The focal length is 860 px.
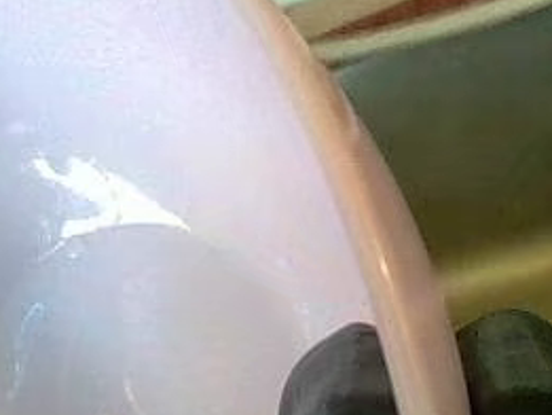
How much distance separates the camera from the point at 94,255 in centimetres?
12.8

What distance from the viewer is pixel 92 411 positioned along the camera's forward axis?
0.128m

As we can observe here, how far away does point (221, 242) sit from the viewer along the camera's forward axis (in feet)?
0.376

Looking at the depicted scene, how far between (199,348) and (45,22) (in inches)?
1.84

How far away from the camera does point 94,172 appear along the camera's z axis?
0.125 metres

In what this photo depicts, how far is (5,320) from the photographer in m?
0.135

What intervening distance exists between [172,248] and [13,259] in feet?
0.095

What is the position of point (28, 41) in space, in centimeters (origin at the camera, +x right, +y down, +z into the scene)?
(-3.2, -2.1, 11.8)

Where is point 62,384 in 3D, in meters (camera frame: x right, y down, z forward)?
(-0.032, 0.027, 0.130)

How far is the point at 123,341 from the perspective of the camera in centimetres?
12.5

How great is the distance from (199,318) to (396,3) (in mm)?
299

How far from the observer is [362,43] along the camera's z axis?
37.3 centimetres

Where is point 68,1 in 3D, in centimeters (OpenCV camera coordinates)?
(-2.4, -2.4, 10.7)

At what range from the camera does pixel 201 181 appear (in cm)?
11.3

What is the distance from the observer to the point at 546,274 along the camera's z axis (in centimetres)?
40.1
